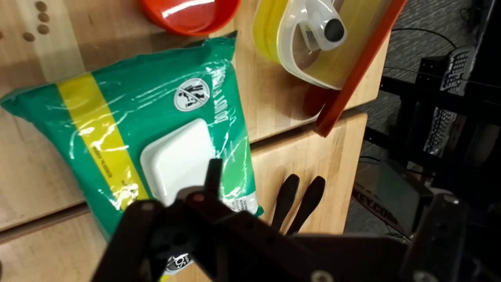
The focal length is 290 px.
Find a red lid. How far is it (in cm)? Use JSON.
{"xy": [186, 17], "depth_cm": 21.0}
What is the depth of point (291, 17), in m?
0.23
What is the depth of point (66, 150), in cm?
18.6
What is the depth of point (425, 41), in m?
2.30
